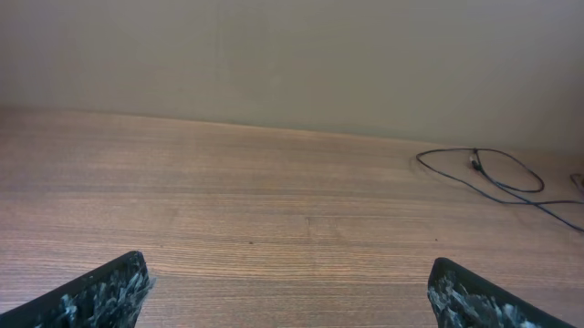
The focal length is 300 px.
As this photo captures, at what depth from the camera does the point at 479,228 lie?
1.355ft

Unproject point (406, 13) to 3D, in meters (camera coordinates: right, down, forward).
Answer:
(0.210, -0.280, 0.541)

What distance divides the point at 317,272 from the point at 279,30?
0.428 meters

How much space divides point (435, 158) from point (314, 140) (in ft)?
0.814

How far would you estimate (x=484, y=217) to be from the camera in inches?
17.19

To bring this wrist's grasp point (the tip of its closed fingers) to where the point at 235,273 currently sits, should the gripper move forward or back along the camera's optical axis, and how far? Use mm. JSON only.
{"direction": "forward", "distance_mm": 201}

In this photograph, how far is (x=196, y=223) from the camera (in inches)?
13.78

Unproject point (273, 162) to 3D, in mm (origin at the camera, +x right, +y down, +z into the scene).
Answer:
(-32, -4, 497)

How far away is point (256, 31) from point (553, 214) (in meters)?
0.586

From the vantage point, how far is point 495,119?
2.207ft

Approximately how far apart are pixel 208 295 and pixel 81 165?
294 millimetres

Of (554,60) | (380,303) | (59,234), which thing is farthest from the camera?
(554,60)

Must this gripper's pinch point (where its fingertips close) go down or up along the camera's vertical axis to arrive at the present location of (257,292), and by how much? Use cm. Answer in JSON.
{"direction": "down", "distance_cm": 8.8}

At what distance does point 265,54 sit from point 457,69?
395 mm

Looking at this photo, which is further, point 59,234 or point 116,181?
point 116,181

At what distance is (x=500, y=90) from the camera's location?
0.636 meters

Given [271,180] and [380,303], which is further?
[271,180]

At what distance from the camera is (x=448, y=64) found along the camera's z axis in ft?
1.959

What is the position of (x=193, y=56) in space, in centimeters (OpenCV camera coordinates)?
(-18.4, -20.1, 54.9)

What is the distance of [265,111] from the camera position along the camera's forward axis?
2.024 ft

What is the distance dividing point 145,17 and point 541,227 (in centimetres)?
71.9

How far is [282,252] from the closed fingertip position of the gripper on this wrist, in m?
0.241

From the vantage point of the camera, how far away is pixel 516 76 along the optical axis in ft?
2.046

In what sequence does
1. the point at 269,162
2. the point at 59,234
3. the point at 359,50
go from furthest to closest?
the point at 359,50, the point at 269,162, the point at 59,234

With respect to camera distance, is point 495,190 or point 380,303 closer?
point 380,303

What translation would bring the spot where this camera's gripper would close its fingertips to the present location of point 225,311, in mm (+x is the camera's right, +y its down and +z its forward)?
(-58, 96, 165)

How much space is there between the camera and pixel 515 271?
0.349 metres
